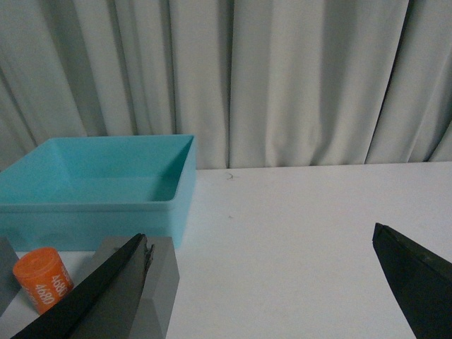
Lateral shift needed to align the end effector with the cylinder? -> left by 21.8 cm
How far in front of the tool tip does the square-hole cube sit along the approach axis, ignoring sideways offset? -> approximately 12.5 cm
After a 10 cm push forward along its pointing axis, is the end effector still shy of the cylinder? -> yes
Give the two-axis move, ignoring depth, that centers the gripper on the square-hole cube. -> left by 8.1 cm; down by 19.5 cm
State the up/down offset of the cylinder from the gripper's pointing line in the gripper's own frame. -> down by 19.8 cm
